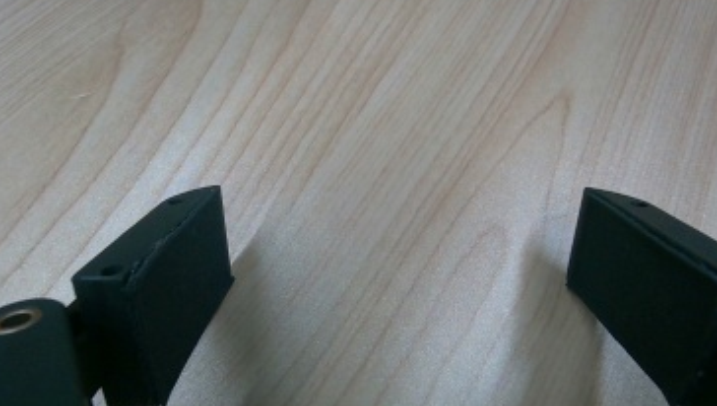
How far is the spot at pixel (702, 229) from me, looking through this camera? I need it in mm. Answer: 105 mm
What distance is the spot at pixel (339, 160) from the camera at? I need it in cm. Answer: 11.4 cm
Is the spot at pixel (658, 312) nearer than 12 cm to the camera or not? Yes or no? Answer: yes
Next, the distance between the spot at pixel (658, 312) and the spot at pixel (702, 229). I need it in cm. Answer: 5.1 cm
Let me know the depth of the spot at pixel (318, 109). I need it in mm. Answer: 122 mm
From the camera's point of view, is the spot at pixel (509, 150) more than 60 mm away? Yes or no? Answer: yes
